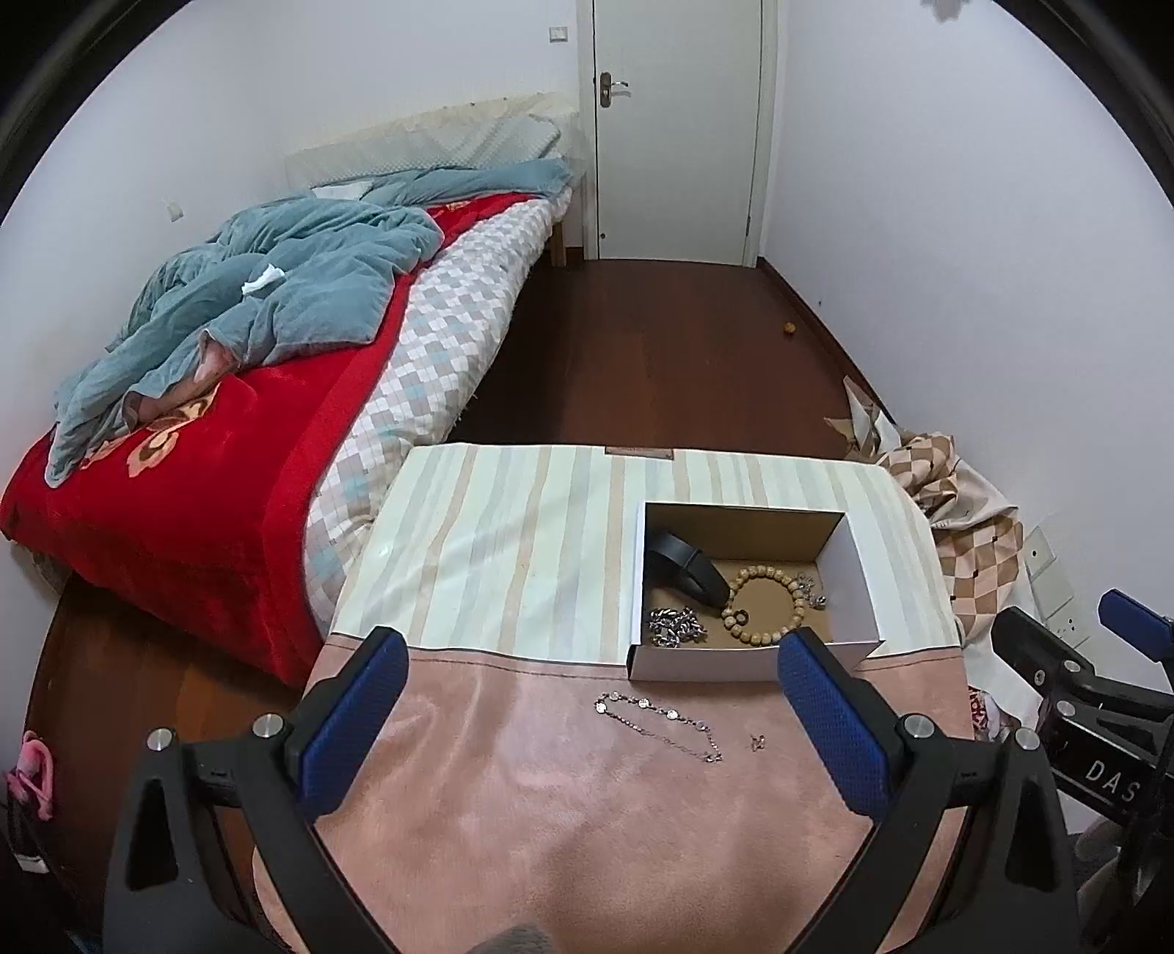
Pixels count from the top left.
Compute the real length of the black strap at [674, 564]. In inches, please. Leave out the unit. 2.7
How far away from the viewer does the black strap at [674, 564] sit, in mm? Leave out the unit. 323
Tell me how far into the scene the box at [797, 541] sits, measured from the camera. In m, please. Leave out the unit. 0.356
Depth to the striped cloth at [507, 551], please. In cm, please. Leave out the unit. 39.1
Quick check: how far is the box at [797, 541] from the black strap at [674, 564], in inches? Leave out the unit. 4.7
